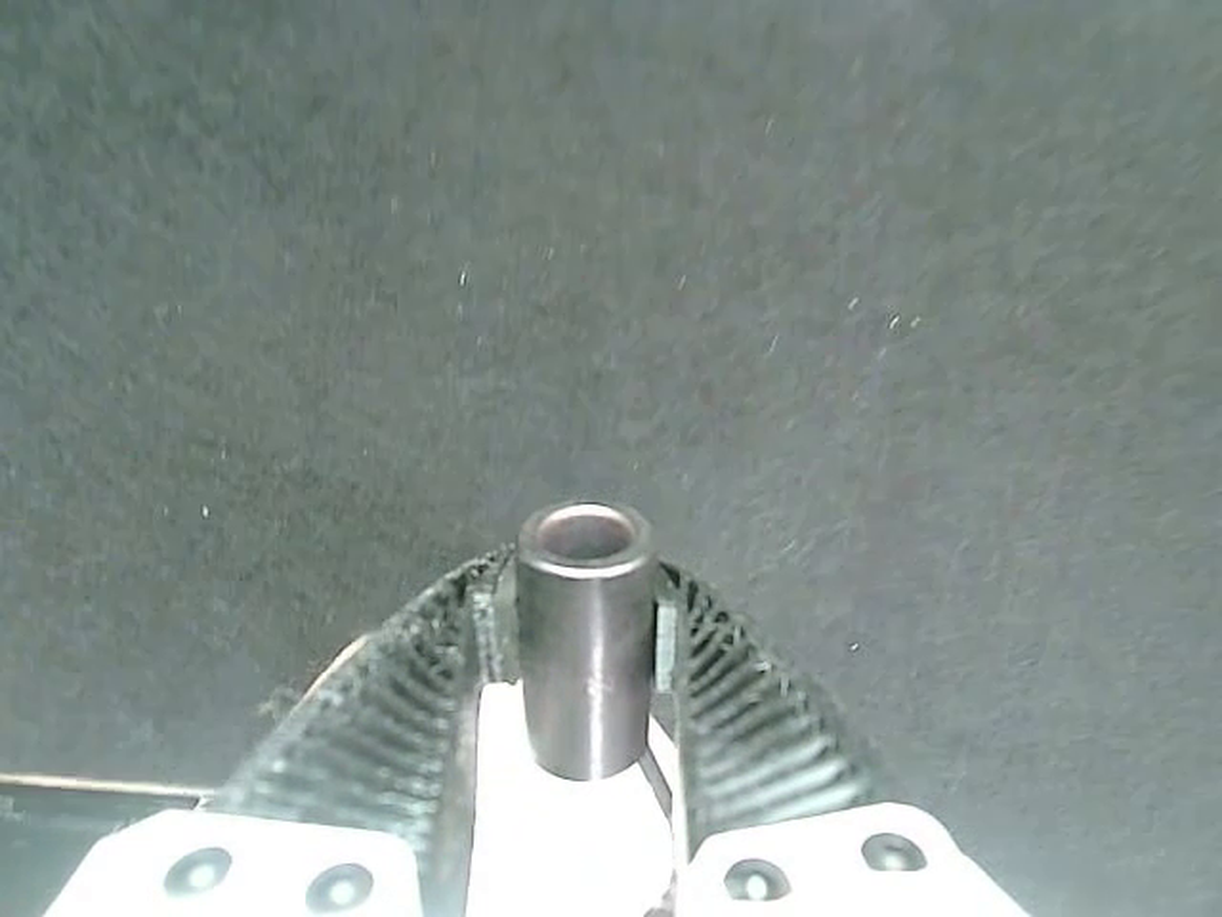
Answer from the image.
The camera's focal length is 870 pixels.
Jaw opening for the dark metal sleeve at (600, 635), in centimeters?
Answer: ~1.9 centimeters
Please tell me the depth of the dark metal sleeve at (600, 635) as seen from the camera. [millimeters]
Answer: ~119 millimeters
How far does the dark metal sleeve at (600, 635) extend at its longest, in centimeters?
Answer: ~4.1 centimeters
